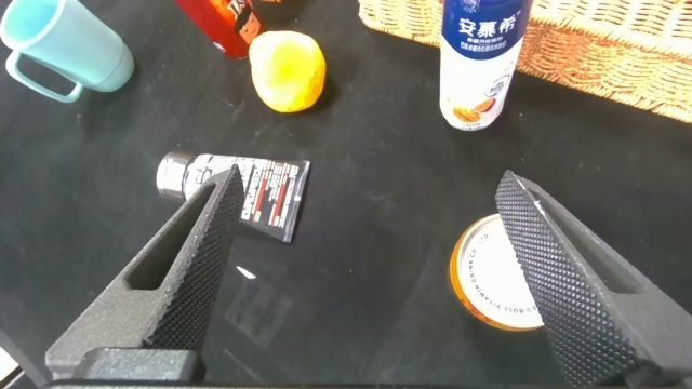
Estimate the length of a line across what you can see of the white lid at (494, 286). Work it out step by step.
True size ~ 5.2 cm
Endpoints: (471, 228), (510, 326)
Size in pixels = sqrt((510 - 471)**2 + (326 - 228)**2) = 105 px
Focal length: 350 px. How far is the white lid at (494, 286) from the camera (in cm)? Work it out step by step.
Distance from the camera = focal length * true size / size in pixels = 350 * 5.2 / 105 = 17.3 cm
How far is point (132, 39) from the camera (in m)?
0.44
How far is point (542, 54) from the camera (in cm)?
26.7
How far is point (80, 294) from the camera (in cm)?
36.1
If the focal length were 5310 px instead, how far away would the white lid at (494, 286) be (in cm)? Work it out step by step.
Distance from the camera = focal length * true size / size in pixels = 5310 * 5.2 / 105 = 263.0 cm
